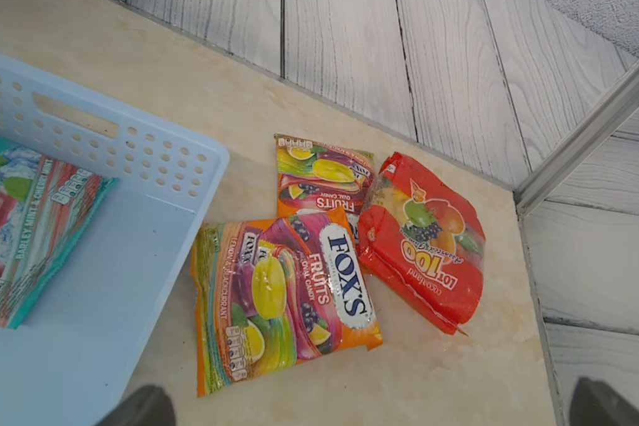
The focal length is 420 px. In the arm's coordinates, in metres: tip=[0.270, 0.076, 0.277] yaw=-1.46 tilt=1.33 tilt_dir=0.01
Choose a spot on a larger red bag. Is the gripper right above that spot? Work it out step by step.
Larger red bag: pixel (425, 247)
Spot straight below the gripper: below the picture
Gap right in the picture ≈ 0.146 m
Gap up in the picture ≈ 0.223 m
Picture right, in the arm's axes = (cos(yaw), sin(yaw)) = (cos(-1.46), sin(-1.46)) = (0.111, -0.994)
Picture up, in the arm's axes = (-sin(yaw), cos(yaw)) = (0.994, 0.111)
Move = gap right × picture right + gap up × picture up = 0.146 × (0.111, -0.994) + 0.223 × (0.994, 0.111) = (0.238, -0.120) m
New position = tip + move = (0.270, 0.076) + (0.238, -0.120) = (0.508, -0.044) m
Length of the move = √(0.238² + (-0.120)²) = 0.267 m
Lined up (within 0.02 m)? 0.267 ≥ 0.02, so no
